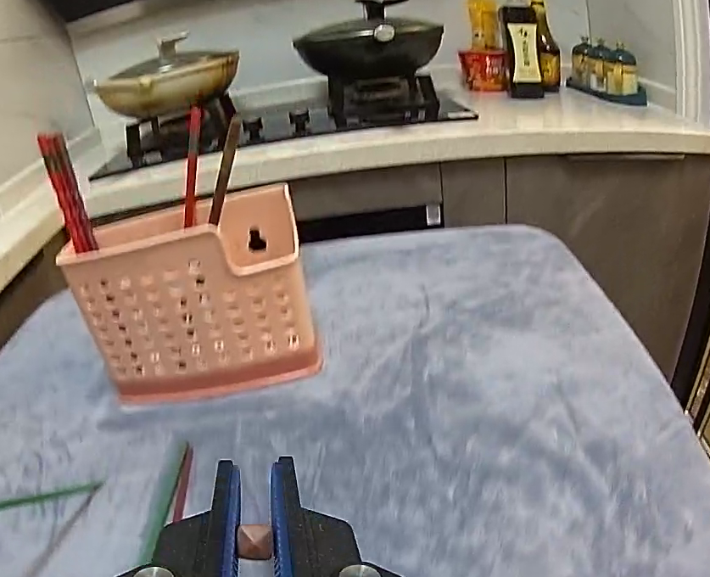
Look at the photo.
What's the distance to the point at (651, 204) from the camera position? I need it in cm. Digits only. 94.0
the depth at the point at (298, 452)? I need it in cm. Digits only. 35.3
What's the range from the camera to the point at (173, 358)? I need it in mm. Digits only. 404
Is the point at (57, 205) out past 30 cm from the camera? Yes.
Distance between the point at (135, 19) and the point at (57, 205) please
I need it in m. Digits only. 0.690
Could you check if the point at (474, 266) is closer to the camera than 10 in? No.
